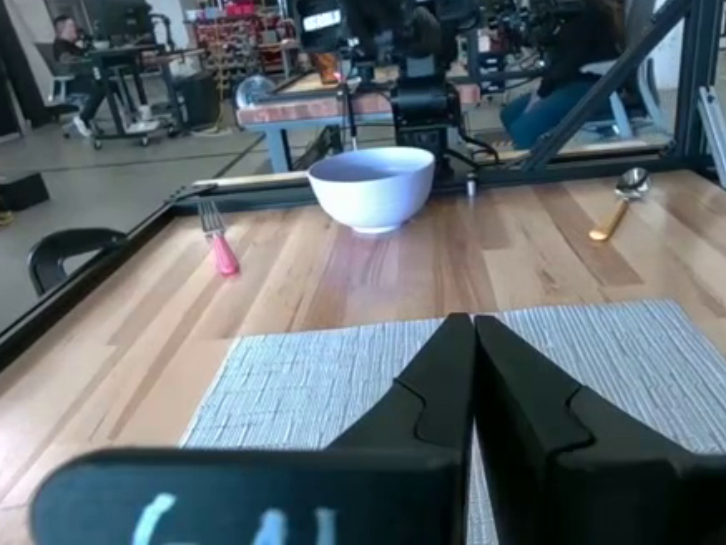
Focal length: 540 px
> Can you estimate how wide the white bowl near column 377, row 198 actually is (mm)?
Approximately 120 mm.
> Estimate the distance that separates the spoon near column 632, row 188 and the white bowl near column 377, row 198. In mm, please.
Approximately 289 mm.
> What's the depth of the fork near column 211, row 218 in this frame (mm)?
Approximately 644 mm.
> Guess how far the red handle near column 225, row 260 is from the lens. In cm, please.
Approximately 53.2 cm.
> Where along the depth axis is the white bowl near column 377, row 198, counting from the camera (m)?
Approximately 0.548 m.
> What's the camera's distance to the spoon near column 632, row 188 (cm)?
Approximately 60.9 cm.
